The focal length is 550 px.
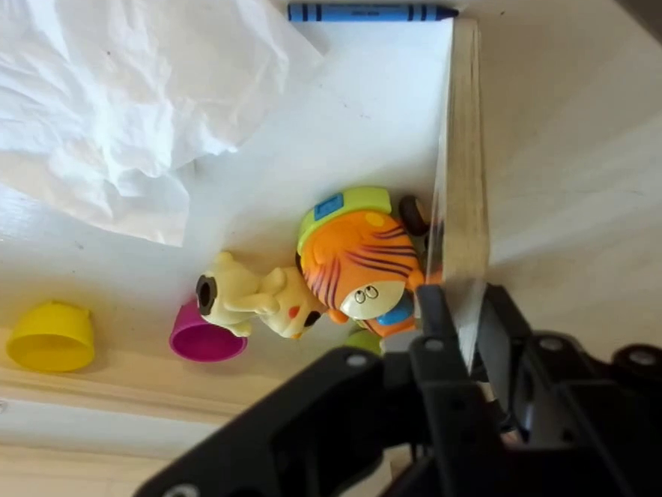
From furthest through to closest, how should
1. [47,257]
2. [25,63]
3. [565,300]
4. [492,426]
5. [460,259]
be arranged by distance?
[565,300] > [47,257] > [25,63] > [460,259] > [492,426]

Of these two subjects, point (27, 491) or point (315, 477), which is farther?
point (27, 491)

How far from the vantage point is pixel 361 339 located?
0.50 meters

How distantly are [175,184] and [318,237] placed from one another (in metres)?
0.10

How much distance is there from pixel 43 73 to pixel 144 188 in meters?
0.08

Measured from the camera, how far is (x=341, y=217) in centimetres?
36.2

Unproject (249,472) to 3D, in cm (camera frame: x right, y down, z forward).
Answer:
(-1.3, 3.6, 8.8)

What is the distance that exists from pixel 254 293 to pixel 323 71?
162 mm

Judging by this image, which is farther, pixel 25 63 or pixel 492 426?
pixel 25 63

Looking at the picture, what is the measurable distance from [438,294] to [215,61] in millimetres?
180

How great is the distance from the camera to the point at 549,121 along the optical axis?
33.7 cm

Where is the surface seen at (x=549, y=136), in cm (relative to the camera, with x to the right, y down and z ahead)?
(14.1, -7.2, 34.7)

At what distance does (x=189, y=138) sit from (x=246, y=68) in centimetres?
4.8

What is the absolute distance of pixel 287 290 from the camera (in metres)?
0.40

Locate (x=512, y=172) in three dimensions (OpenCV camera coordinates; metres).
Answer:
(0.125, -0.052, 0.371)

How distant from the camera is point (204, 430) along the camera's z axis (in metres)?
0.49

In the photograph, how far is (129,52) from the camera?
0.877 feet

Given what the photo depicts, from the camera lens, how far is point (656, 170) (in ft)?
1.25

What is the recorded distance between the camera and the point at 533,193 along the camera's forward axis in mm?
390

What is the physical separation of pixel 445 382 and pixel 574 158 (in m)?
0.31

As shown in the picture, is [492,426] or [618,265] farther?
[618,265]

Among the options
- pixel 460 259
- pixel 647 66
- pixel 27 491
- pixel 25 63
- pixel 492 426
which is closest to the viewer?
pixel 492 426

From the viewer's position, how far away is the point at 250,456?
9.2 cm
